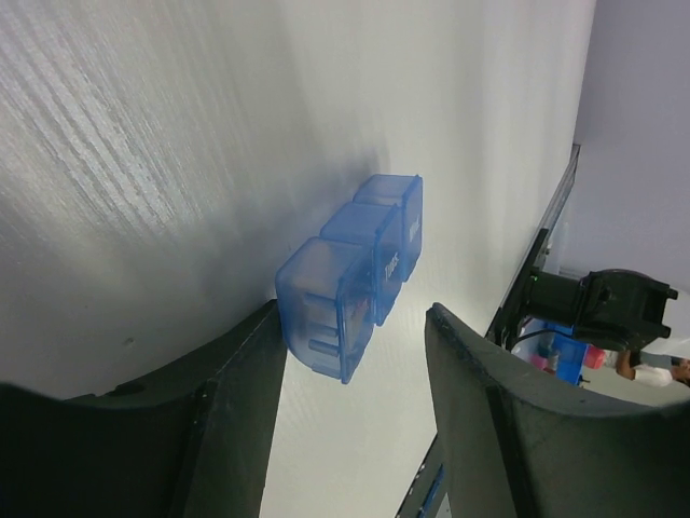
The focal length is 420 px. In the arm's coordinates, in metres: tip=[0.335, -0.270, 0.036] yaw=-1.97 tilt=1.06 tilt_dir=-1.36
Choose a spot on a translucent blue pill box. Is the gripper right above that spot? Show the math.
Translucent blue pill box: at (362, 223)
Spot straight below the gripper: (353, 313)
Error right in the image ≈ 0.005 m
Error up in the image ≈ 0.031 m
Image right, in the arm's axes = (cos(yaw), sin(yaw)) = (cos(-1.97), sin(-1.97)) = (-0.389, -0.921)
Image up, in the arm's axes = (-sin(yaw), cos(yaw)) = (0.921, -0.389)
Move = error right × image right + error up × image up = 0.005 × (-0.389, -0.921) + 0.031 × (0.921, -0.389) = (0.027, -0.017) m
Goal = tip + move = (0.335, -0.270) + (0.027, -0.017) = (0.362, -0.287) m
Distance to move = √(0.027² + (-0.017)²) = 0.032 m
Lined up (within 0.02 m)? 0.032 ≥ 0.02, so no
